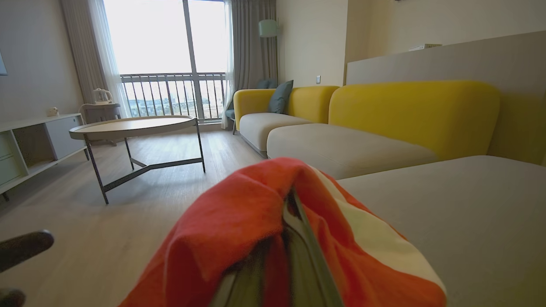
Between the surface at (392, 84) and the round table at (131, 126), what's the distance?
In the real scene, the surface at (392, 84) and the round table at (131, 126) are separated by 1.60 meters, point to point.
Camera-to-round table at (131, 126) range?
The camera is separated from the round table at (131, 126) by 1.34 meters.
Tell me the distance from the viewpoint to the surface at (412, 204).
Looking through the camera, the surface at (412, 204) is about 0.49 meters away.
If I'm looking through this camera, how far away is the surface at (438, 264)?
The surface at (438, 264) has a depth from the camera of 0.33 meters.
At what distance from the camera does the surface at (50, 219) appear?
The camera is separated from the surface at (50, 219) by 1.17 meters.
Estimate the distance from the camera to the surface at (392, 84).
The estimated depth of the surface at (392, 84) from the camera is 1.23 meters.
